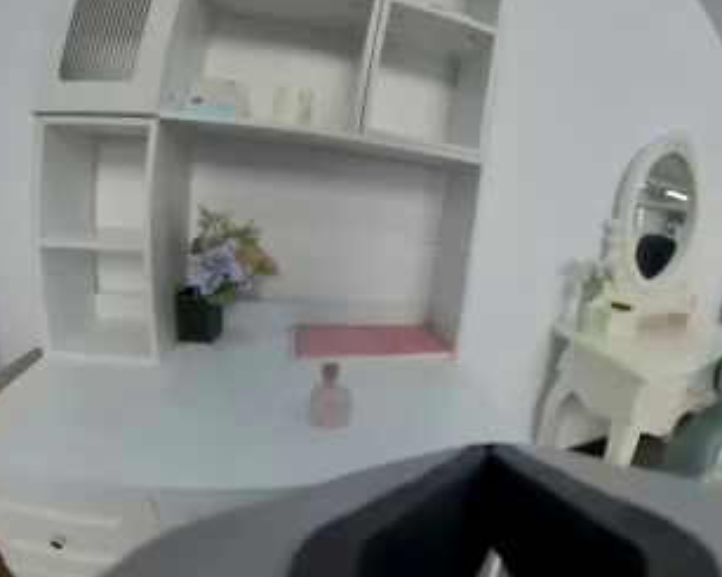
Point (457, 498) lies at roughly 3.4 in from the camera.
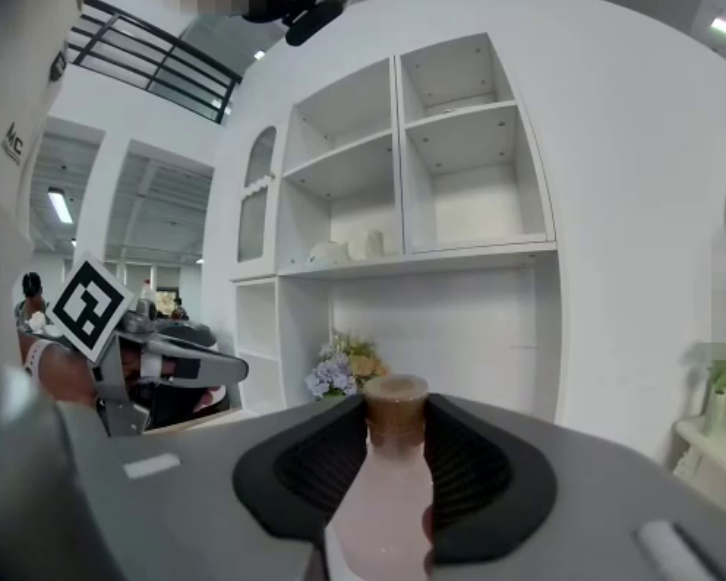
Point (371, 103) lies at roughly 25.1 in from the camera.
